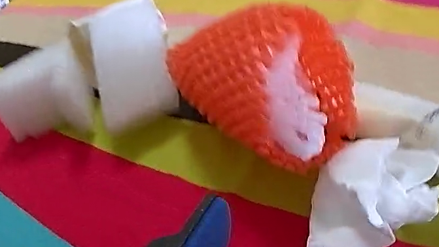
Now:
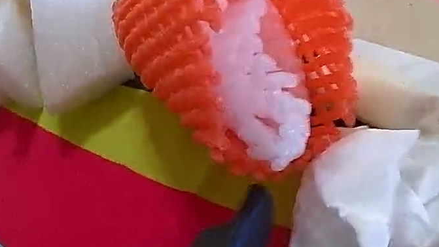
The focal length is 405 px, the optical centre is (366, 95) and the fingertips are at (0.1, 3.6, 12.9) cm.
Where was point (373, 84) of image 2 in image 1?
[368, 111]
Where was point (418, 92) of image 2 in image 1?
[400, 117]
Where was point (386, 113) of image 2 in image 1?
[377, 130]
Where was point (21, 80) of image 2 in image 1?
[80, 110]
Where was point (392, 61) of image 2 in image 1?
[382, 96]
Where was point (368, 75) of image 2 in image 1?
[364, 105]
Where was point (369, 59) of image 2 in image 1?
[366, 95]
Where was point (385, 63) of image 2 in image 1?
[377, 97]
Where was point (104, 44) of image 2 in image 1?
[158, 83]
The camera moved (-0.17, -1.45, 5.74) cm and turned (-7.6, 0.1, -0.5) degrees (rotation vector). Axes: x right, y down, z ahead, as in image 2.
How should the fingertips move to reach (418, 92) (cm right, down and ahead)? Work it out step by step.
In image 1: (400, 117)
Lens distortion: small
With the camera's turn undone = (400, 117) rotated by (7.6, -0.1, 0.5) degrees = (399, 63)
Parallax in y = 63 − 92 = -29 px
Pixels from centre = 63 − 95 = -32 px
Depth = (focal length × move down − pixels from centre × move ahead) / parallax = (405 × (-1.45) − (-32) × 5.74) / (-29) = (-587.25 − (-183.68)) / (-29) = -403.57 / (-29) = 13.9 cm
Right of the camera = (x − centre x) × depth / focal length = (418 − 366) × 13.9 / 405 = 1.8 cm
Down from the camera = (y − centre y) × depth / focal length = (92 − 95) × 13.9 / 405 = -0.1 cm
Offset = (right, down, depth) − fingertips = (1.8, -0.1, 13.9) − (0.1, 3.6, 12.9) = (1.7, -3.7, 1.0) cm
Between the fingers? no
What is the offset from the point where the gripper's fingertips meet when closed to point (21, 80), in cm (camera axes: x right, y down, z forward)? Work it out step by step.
In image 1: (80, 110)
Lens distortion: too large to triangulate
Depth by eye ≈ 16.1 cm
Right of the camera ≈ -18.8 cm
Down from the camera ≈ -0.8 cm
Offset = (right, down, depth) − fingertips = (-18.8, -0.8, 16.1) − (0.1, 3.6, 12.9) = (-18.9, -4.4, 3.2) cm
Between the fingers? no
